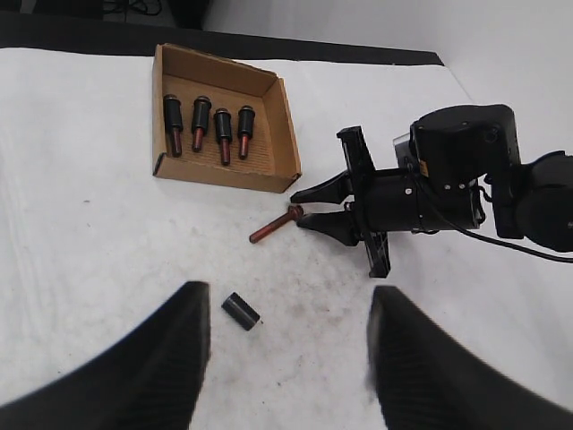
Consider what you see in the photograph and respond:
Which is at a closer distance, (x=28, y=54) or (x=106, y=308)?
(x=106, y=308)

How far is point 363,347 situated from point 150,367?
411 millimetres

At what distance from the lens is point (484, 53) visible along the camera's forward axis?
0.817 metres

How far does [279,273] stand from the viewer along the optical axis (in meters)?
0.453

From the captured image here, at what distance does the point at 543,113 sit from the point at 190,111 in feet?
1.952

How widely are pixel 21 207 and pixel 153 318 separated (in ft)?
1.119

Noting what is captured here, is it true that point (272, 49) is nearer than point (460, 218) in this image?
No

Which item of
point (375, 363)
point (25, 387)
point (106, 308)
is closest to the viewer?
point (375, 363)

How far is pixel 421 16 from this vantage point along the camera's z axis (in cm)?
91.2

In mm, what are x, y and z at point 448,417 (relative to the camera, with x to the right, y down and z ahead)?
(25, 34, 68)

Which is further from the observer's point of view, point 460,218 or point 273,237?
point 273,237

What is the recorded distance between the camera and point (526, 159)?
78.8 cm

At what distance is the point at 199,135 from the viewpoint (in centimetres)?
48.3

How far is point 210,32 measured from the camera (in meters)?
0.604

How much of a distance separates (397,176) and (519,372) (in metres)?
0.306

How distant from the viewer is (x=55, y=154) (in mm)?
411

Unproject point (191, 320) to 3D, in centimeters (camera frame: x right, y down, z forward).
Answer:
(-2.1, 2.7, 9.7)

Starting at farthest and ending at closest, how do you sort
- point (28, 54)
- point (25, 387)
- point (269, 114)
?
point (269, 114) > point (28, 54) > point (25, 387)

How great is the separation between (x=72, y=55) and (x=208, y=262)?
269 millimetres

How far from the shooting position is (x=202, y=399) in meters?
0.358

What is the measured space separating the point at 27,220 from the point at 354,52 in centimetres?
56.8

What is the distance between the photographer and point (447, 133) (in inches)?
13.92

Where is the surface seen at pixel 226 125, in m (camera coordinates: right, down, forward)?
(-0.070, -0.079, 0.504)
